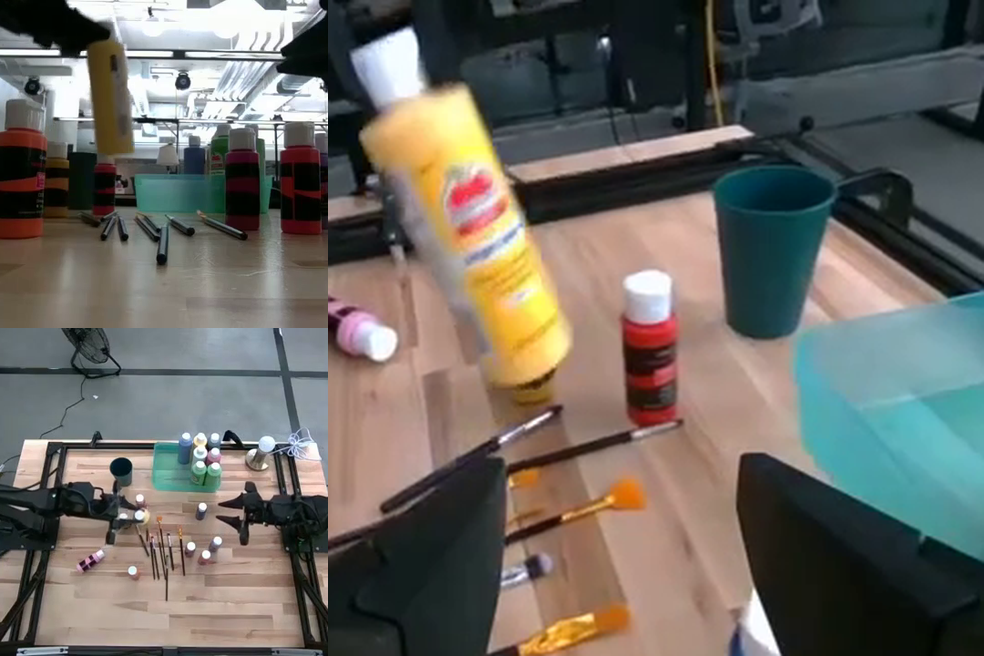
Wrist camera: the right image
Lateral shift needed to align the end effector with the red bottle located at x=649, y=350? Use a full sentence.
The lateral offset of the red bottle located at x=649, y=350 from the gripper fingertips is 35 mm to the right.

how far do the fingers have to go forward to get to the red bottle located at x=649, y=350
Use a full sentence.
The forward offset of the red bottle located at x=649, y=350 from the gripper's fingertips along the tool axis is 273 mm.

